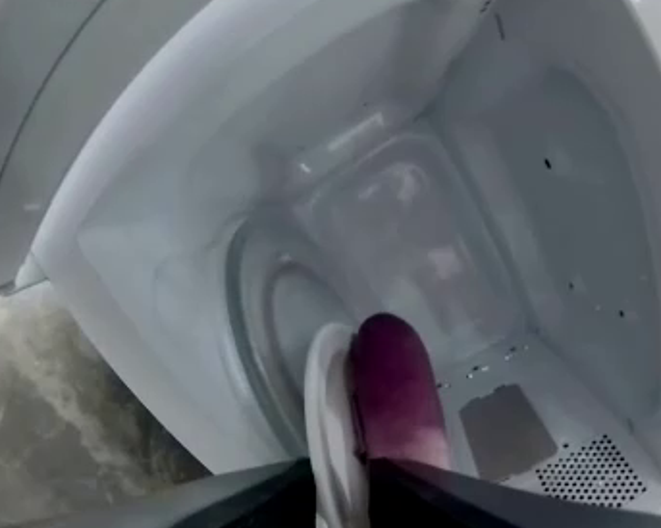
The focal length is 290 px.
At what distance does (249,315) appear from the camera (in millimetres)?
135

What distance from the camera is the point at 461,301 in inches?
12.66

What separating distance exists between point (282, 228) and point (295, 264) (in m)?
0.037

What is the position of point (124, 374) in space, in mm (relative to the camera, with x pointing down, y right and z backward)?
(38, -78, -92)

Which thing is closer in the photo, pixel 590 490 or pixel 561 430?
pixel 590 490

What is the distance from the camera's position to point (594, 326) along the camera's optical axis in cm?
17.8

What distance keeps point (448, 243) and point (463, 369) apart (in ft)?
0.505

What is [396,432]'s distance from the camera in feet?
0.384

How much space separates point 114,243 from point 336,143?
0.708 ft

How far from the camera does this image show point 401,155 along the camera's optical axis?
0.299 metres

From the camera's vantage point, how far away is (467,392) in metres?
0.281

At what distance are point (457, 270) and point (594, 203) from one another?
0.185 m

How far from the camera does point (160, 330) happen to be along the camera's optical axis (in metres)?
0.095

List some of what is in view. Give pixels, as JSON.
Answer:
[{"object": "round glass turntable", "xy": [266, 316]}, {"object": "small white plate", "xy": [324, 451]}, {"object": "eggplant", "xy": [396, 394]}]

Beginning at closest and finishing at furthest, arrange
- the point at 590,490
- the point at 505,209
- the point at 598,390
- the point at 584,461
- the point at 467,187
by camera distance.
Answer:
the point at 590,490 < the point at 584,461 < the point at 598,390 < the point at 505,209 < the point at 467,187

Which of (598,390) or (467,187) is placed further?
(467,187)

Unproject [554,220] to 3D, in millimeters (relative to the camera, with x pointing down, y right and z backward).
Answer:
(-39, 166, -187)

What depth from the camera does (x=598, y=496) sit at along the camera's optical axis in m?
0.106
